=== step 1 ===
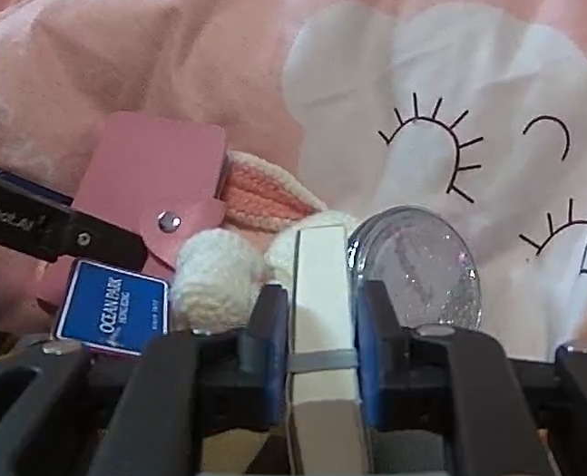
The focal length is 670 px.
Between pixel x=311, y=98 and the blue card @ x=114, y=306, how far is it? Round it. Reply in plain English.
A straight line from the blue card @ x=114, y=306 to pixel x=311, y=98 would be 6 inches long.
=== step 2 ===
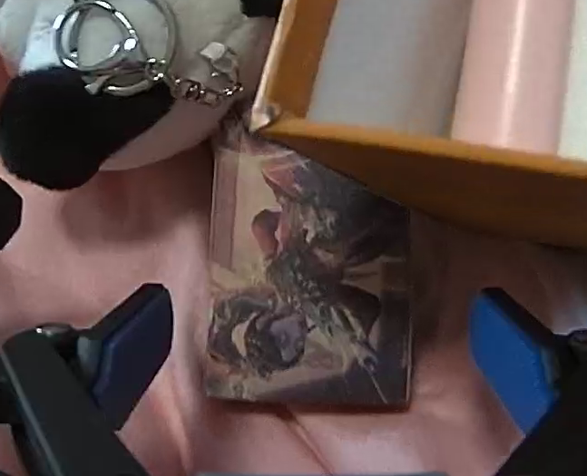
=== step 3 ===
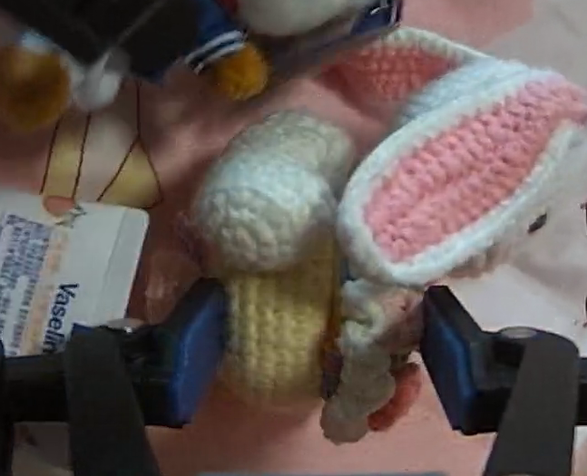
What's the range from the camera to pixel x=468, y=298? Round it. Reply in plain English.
The scene depth at pixel x=468, y=298 is 10 inches.
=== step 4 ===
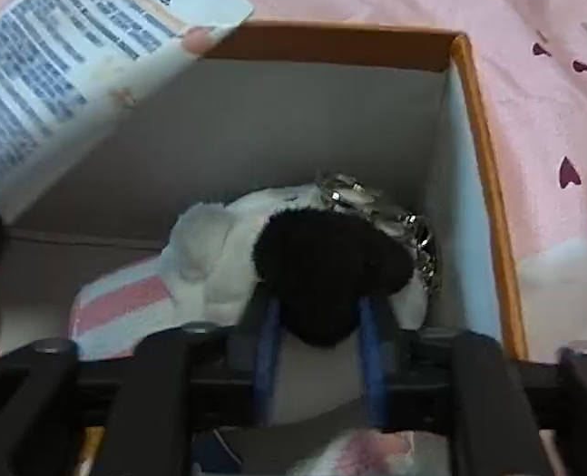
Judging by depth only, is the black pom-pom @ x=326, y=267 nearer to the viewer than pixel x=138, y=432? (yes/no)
no
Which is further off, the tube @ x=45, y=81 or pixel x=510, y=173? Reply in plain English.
Measured from the camera, the farther of the tube @ x=45, y=81 and pixel x=510, y=173 is pixel x=510, y=173.
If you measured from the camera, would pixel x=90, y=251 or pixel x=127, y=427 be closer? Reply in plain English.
Of pixel x=90, y=251 and pixel x=127, y=427, the one in front from the camera's view is pixel x=127, y=427.
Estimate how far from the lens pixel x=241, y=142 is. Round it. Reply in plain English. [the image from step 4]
Pixel x=241, y=142 lies at roughly 8 inches from the camera.
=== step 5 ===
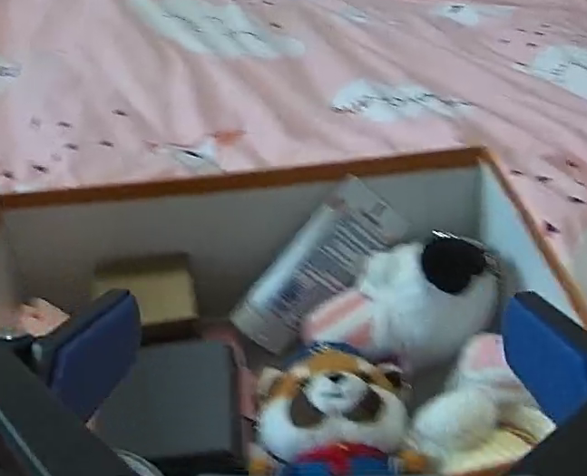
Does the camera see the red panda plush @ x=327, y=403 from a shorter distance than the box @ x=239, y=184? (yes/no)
yes
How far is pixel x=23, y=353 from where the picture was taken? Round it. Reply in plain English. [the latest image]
Looking through the camera, pixel x=23, y=353 is about 4 inches away.
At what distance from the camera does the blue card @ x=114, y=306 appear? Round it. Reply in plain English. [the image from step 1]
Seen from the camera, the blue card @ x=114, y=306 lies at a depth of 9 inches.
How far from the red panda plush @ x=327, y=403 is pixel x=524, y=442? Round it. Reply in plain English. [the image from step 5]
Between pixel x=524, y=442 and the red panda plush @ x=327, y=403, the distance is 4 inches.
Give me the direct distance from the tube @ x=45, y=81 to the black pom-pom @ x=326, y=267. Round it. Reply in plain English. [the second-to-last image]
The segment joining the tube @ x=45, y=81 and the black pom-pom @ x=326, y=267 has a length of 3 inches.
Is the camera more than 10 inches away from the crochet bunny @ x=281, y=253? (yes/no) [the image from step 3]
no
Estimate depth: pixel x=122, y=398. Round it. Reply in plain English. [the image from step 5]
The distance between the lens and pixel x=122, y=398 is 13 inches.
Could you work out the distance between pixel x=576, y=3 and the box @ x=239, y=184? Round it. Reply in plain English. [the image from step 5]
The segment joining pixel x=576, y=3 and the box @ x=239, y=184 has a length of 43 inches.
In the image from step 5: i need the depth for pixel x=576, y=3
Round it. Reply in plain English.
Pixel x=576, y=3 has a depth from the camera of 47 inches.
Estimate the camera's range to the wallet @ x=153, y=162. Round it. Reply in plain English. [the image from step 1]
Measured from the camera, the wallet @ x=153, y=162 is 12 inches away.
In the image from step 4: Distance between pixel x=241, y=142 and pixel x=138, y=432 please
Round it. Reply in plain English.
Taking depth into account, pixel x=241, y=142 and pixel x=138, y=432 are 6 inches apart.
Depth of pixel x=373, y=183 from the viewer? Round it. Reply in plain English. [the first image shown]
Pixel x=373, y=183 lies at roughly 12 inches from the camera.
